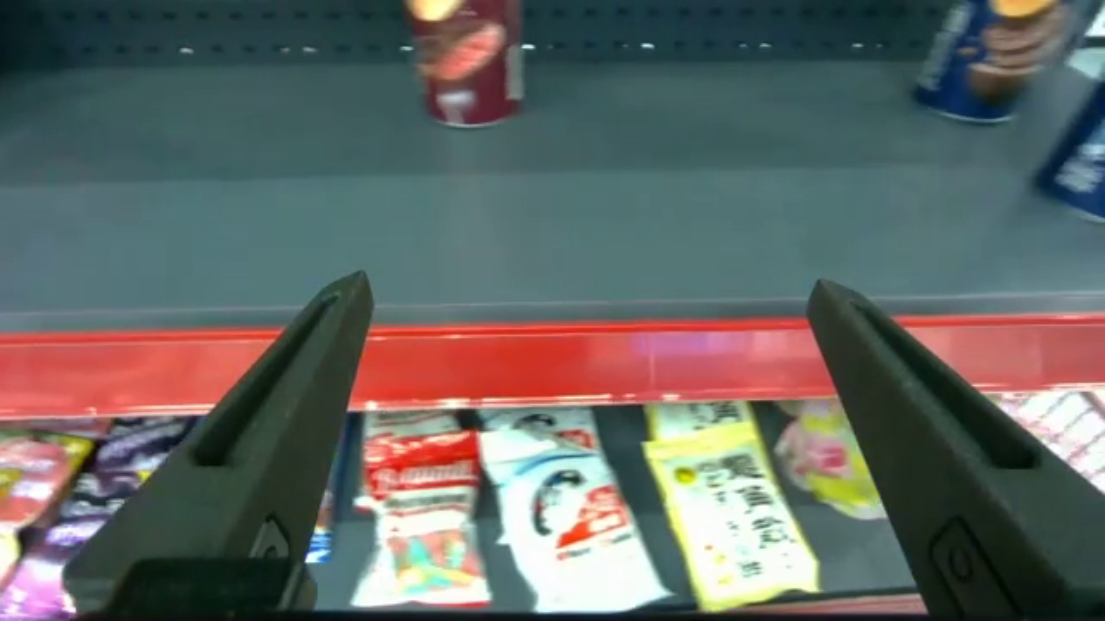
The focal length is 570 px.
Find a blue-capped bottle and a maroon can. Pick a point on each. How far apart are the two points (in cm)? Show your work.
Blue-capped bottle: pixel (1073, 173), depth ~ 27.6 cm
Maroon can: pixel (467, 28), depth ~ 29.6 cm
Gap across the image ~ 30.9 cm
Depth gap = 29.6 - 27.6 = 2.0 cm
Straight-line distance = sqrt(gap across the image**2 + depth gap**2) = sqrt(30.9**2 + 2.0**2) = 31.0 cm
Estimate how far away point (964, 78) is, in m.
0.335
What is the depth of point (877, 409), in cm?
10.3
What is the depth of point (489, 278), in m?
0.236
